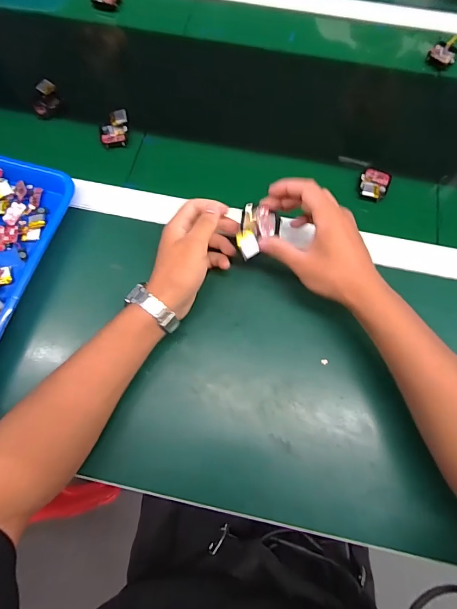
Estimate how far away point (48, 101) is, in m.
0.49
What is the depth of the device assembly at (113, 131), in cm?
47.4
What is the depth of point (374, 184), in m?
0.45
